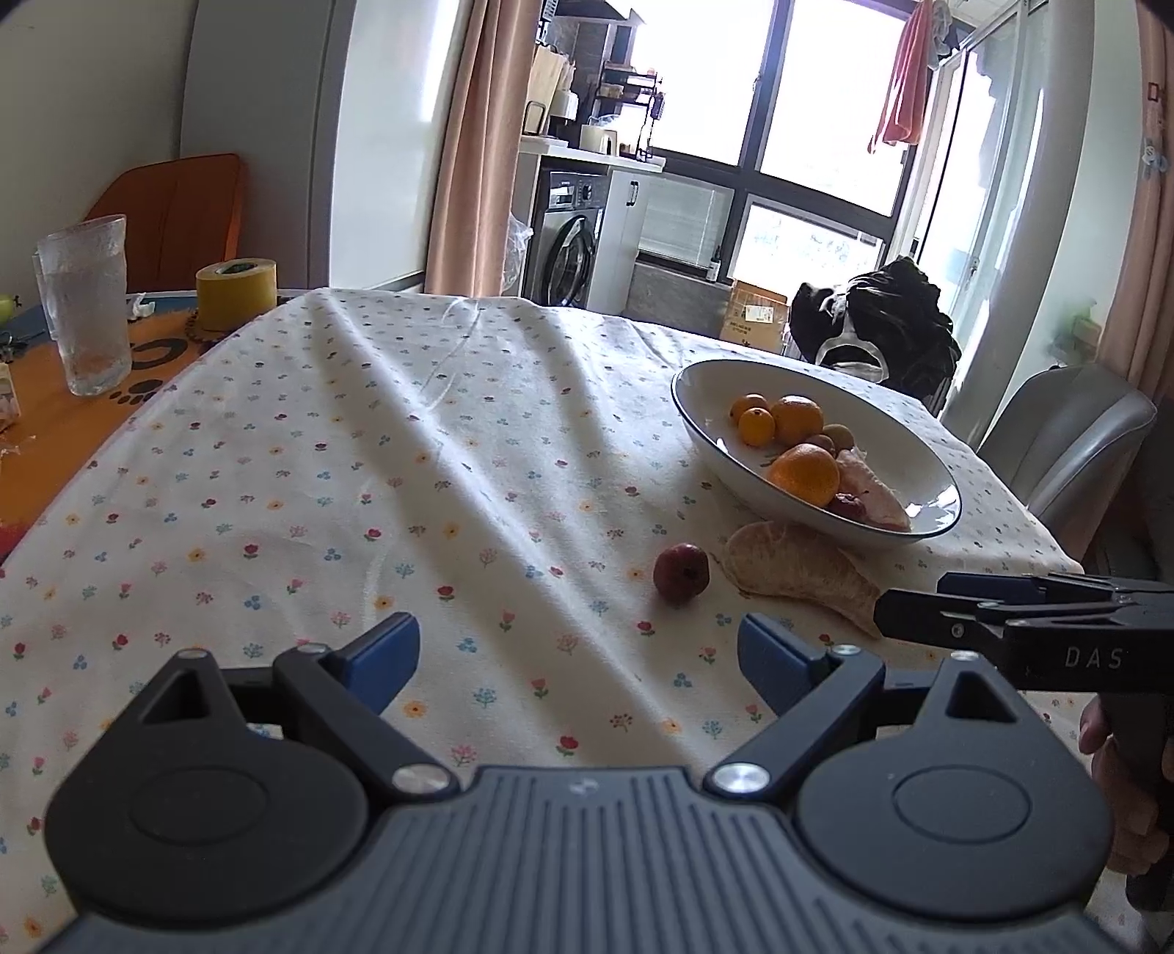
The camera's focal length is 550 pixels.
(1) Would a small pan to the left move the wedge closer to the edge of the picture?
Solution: Yes.
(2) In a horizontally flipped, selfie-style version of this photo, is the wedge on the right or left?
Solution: Left.
